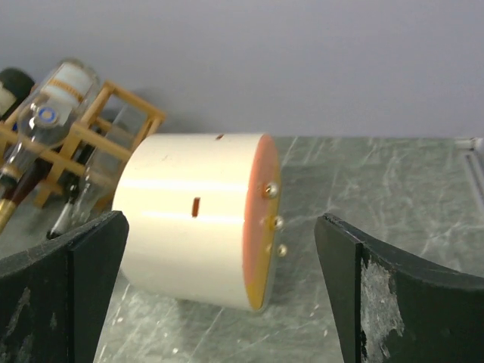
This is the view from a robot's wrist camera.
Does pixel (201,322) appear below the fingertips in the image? Yes.
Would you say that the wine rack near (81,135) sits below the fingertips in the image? No.
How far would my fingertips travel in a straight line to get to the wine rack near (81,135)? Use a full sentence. Measured from the fingertips, the wine rack near (81,135) is 44.6 cm away.
